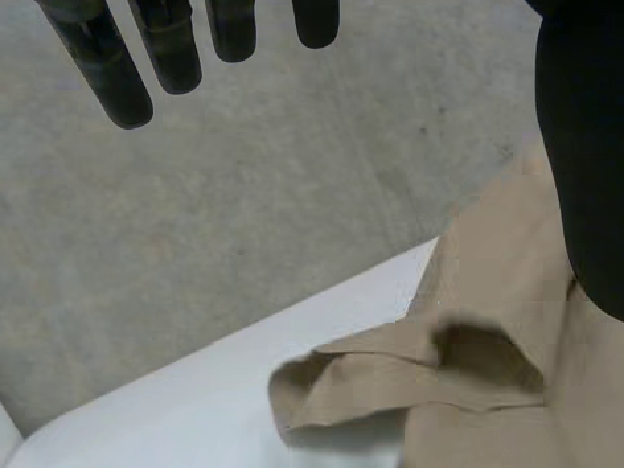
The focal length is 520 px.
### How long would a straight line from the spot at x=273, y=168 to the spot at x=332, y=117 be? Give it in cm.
10.9 cm

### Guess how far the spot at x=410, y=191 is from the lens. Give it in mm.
753 mm

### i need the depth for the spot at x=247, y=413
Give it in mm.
467 mm

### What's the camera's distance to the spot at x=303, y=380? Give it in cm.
41.6 cm

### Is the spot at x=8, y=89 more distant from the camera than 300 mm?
yes

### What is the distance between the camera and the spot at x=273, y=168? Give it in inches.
28.1 in

